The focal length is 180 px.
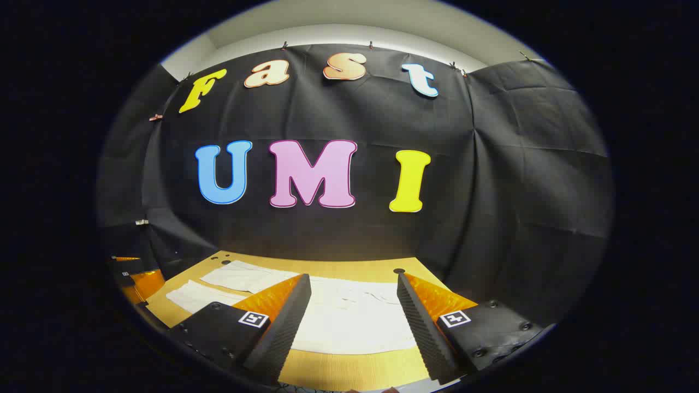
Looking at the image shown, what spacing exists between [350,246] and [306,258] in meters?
0.218

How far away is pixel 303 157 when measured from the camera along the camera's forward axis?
0.629 m

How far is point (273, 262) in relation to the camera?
73.0 centimetres

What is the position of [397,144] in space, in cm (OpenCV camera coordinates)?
(19.2, -26.2, 67.0)

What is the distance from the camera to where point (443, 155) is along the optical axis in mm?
706

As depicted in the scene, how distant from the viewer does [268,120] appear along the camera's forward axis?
58.2cm

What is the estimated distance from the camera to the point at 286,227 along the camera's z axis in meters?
0.707

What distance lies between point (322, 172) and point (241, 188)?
1.182 ft

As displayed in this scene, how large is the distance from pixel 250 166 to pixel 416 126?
2.384ft

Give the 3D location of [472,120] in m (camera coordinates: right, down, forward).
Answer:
(0.648, -0.488, 0.670)

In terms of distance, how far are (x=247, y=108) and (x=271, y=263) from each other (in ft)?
2.644

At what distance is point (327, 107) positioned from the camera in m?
0.598

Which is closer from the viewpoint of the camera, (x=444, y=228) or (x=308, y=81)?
(x=308, y=81)

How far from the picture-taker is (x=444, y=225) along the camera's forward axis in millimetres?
797

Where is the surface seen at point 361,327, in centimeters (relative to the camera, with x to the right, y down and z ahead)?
(2.9, 38.7, 35.5)

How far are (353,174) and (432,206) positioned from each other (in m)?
0.413

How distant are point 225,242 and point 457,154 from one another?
126.0 cm

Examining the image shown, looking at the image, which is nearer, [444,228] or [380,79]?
[380,79]

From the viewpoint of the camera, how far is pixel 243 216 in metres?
0.672

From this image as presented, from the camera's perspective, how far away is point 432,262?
0.836 meters
